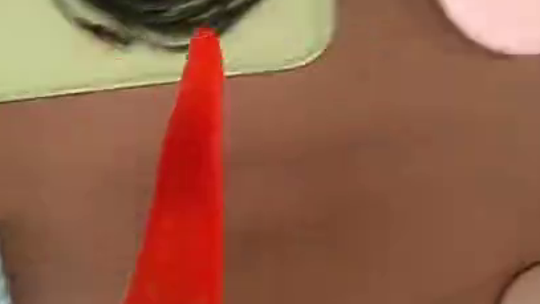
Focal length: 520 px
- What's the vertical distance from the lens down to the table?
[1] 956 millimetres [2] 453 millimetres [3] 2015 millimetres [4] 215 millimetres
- 2
